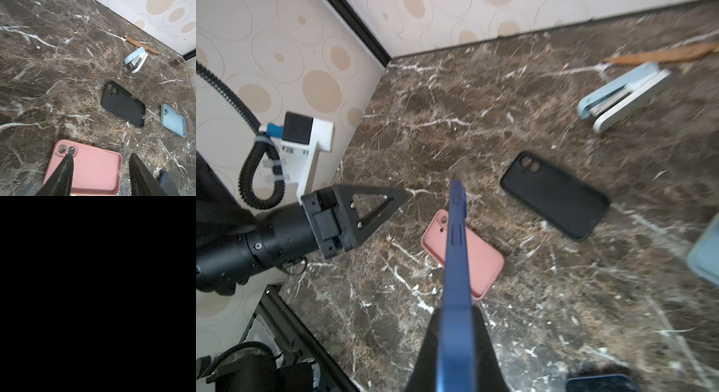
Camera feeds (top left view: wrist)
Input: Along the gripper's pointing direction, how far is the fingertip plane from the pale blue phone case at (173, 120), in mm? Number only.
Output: 267
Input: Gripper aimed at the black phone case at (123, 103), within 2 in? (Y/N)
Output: N
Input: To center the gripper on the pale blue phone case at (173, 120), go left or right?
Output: right
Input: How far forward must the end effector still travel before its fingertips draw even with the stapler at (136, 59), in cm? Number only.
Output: 30.0
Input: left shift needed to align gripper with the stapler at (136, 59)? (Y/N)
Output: N
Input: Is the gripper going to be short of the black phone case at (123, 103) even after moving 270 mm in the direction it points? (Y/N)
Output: N
